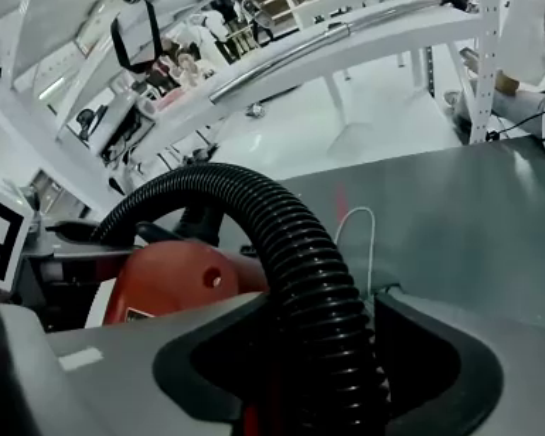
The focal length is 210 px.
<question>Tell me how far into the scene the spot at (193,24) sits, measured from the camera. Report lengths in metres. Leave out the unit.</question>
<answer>2.302</answer>
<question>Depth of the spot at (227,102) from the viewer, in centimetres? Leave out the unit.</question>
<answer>59.2</answer>
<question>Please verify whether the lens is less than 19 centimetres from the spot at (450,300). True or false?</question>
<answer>False</answer>
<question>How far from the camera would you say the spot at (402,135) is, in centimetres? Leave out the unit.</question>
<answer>74.6</answer>
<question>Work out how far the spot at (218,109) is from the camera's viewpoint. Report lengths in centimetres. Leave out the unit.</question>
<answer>62.3</answer>
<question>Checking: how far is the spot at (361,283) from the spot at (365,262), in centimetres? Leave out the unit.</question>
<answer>5.4</answer>
